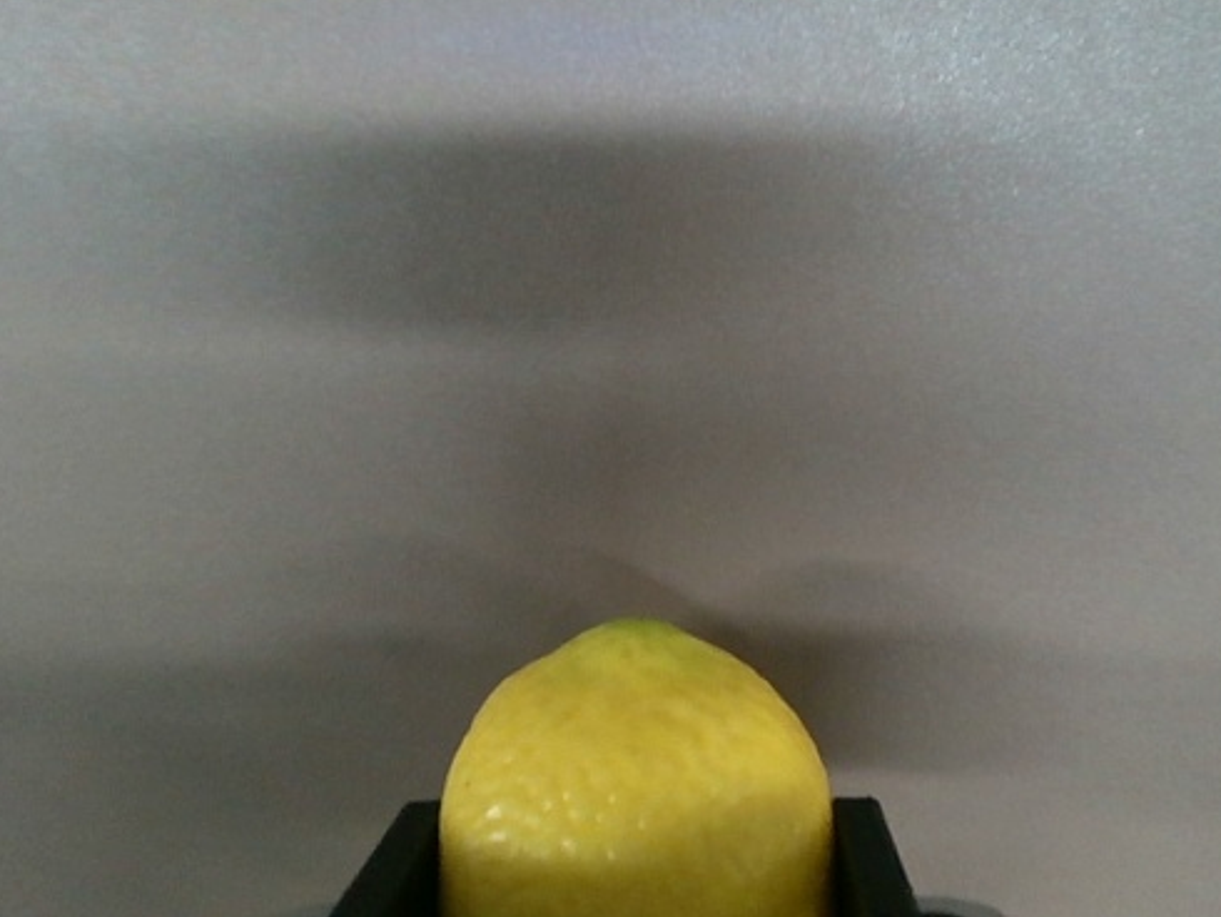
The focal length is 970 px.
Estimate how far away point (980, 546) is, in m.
0.178
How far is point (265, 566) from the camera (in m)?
0.190
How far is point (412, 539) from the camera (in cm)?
18.5
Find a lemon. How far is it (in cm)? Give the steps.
Pixel: (636, 806)
Opposite edges: (442, 848), (831, 848)
Size in the image = 831 - 442 = 389 px
True size ≈ 5.6 cm
Depth = focal length · true size / size in the image = 970 · 5.6 / 389 = 14.0 cm
